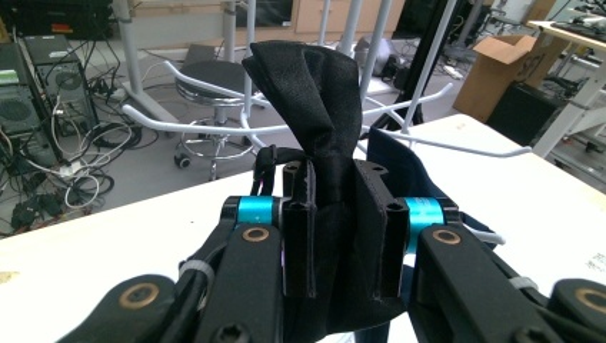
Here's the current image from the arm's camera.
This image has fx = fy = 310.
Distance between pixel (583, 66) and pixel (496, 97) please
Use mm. 2382 millimeters
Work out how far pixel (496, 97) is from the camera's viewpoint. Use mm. 2099 millimeters
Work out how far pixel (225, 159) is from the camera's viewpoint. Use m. 1.381 meters
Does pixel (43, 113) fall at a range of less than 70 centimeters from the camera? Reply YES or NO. NO
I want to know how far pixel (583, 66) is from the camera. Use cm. 345.5 centimeters
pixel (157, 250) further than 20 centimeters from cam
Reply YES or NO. YES
